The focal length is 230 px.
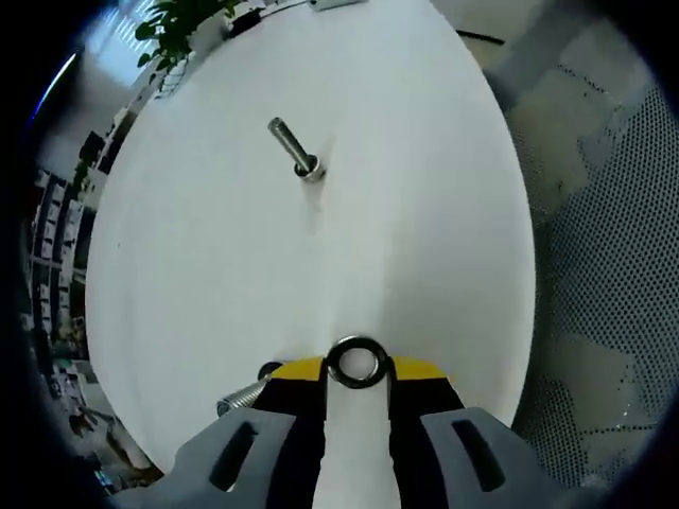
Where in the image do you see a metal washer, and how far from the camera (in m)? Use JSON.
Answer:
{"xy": [357, 362], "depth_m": 0.136}

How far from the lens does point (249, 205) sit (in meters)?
0.18

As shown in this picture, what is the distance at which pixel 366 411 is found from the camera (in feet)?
0.42

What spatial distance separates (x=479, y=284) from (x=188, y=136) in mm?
409

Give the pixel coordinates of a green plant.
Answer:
(180, 19)

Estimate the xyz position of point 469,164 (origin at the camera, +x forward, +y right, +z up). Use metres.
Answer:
(0.141, 0.087, 0.070)

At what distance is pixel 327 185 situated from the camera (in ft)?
0.53

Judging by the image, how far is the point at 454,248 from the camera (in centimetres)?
13.5

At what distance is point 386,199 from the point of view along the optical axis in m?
0.15

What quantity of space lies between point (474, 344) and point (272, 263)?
0.15 m

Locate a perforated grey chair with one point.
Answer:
[605,276]

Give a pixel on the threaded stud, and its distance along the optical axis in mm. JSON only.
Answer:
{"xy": [291, 146], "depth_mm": 125}

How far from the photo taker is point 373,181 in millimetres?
154

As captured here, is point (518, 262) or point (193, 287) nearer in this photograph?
point (518, 262)

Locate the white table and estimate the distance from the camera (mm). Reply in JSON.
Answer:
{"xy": [212, 276], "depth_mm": 174}

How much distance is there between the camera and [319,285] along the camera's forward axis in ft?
0.49

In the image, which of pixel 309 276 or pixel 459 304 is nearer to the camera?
pixel 459 304

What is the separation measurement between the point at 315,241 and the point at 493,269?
0.12 meters

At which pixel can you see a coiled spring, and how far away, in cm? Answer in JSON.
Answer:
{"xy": [246, 393], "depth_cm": 8.7}

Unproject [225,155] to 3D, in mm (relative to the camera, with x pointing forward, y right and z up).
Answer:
(199, -140, 114)

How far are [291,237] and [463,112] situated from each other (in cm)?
18.0

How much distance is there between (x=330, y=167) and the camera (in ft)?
0.54

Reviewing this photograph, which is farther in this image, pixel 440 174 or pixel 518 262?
pixel 440 174
